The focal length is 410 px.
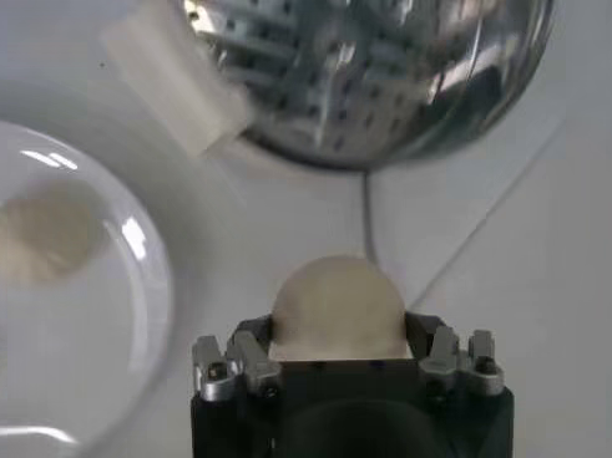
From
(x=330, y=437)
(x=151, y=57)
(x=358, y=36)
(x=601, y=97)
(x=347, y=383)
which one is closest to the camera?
(x=330, y=437)

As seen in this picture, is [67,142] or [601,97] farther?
[601,97]

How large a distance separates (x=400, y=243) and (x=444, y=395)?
39.3 cm

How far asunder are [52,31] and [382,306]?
383 mm

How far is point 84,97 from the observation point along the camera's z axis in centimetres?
39.4

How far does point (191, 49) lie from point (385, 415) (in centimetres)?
21.2

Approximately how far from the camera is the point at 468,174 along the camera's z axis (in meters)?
0.560

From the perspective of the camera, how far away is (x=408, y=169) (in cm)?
52.5

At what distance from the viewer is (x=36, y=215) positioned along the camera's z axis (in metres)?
0.356

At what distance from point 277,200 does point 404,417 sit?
354 mm

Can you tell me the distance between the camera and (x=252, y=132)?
0.292 meters

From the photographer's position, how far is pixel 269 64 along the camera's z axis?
0.300 metres

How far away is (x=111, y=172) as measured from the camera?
406mm

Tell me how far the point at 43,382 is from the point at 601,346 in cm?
82.1

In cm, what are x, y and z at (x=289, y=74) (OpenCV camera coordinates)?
(-1.2, -11.4, 30.5)

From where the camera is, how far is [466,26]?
1.010 ft

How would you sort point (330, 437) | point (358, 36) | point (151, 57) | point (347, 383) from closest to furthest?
point (330, 437), point (347, 383), point (151, 57), point (358, 36)

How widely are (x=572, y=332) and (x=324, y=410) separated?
694mm

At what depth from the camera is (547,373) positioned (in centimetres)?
63.8

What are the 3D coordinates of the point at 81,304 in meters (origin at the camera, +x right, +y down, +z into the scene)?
(-0.212, 0.072, 0.398)

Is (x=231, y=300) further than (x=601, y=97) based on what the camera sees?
No

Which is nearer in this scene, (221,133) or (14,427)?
(221,133)

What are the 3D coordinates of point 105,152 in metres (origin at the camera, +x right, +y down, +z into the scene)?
(-0.191, -0.073, 0.403)
